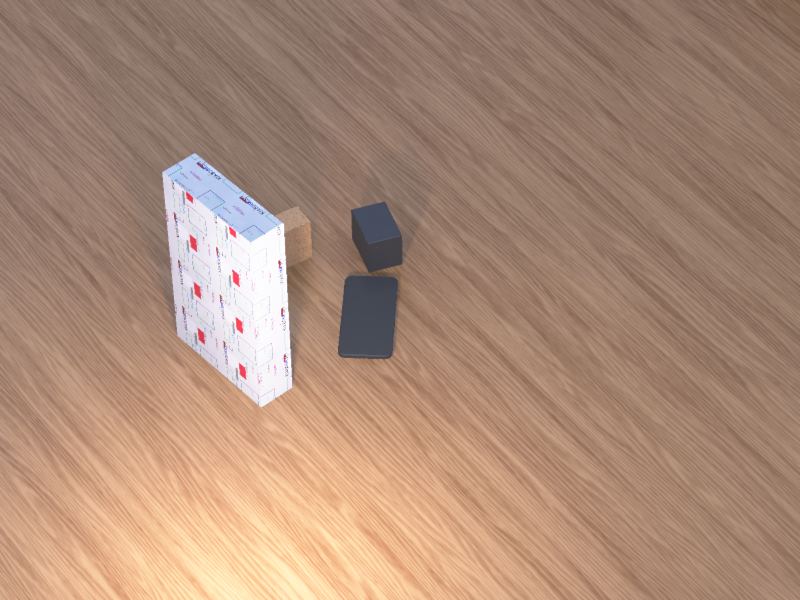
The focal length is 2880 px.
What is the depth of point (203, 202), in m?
3.817
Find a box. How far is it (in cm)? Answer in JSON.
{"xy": [228, 278], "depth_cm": 386.5}
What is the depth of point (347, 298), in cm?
412.4
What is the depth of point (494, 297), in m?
4.134
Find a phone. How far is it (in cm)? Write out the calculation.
Location: (368, 317)
Edges: (341, 315), (394, 319)
Span in pixels = sqrt((394 - 341)**2 + (319 - 315)**2) = 53 px
Real span ~ 7.6 cm
Depth = focal length * real span / span in pixels = 2880 * 7.6 / 53 = 413.0 cm
